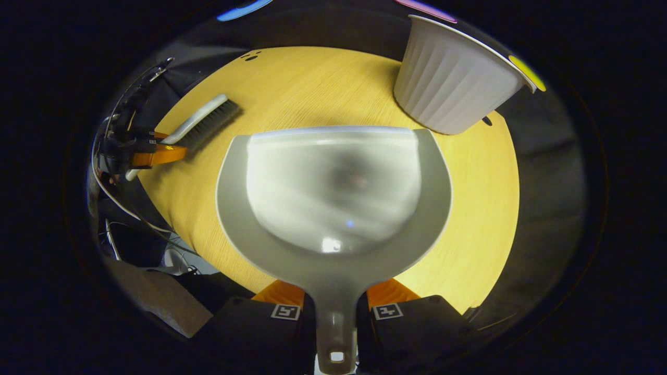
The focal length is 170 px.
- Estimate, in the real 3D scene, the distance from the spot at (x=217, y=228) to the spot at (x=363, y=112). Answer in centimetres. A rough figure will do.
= 35
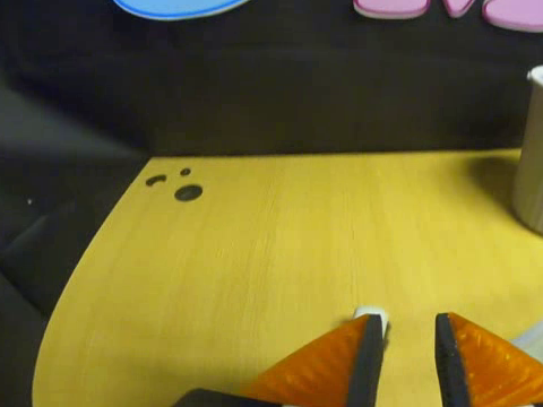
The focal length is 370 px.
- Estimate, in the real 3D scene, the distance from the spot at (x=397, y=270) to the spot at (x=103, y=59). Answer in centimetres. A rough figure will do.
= 44
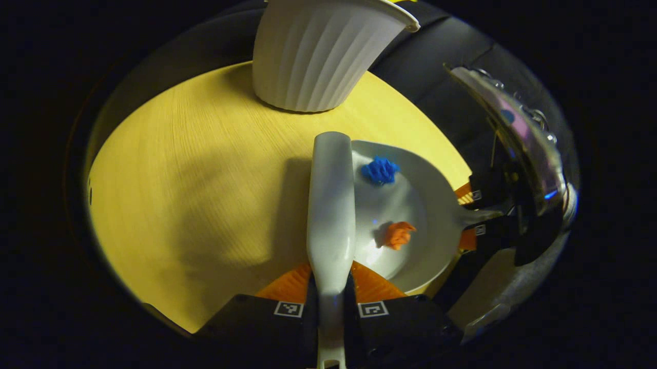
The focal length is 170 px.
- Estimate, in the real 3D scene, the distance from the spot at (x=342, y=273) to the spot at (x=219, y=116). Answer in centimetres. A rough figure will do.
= 25
